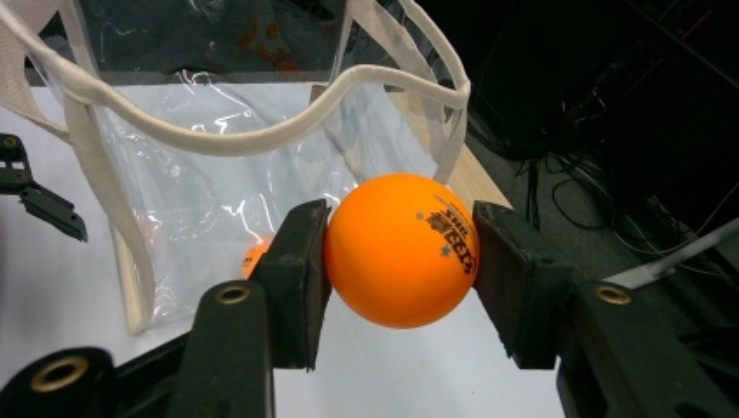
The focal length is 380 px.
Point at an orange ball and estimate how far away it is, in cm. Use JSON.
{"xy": [401, 248], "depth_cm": 8.5}
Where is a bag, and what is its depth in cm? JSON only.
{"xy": [272, 100], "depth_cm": 45.8}
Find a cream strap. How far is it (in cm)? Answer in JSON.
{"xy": [82, 87], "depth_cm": 12.7}
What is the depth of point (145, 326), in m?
0.27
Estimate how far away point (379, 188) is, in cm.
9.5
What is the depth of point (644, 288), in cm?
138.3
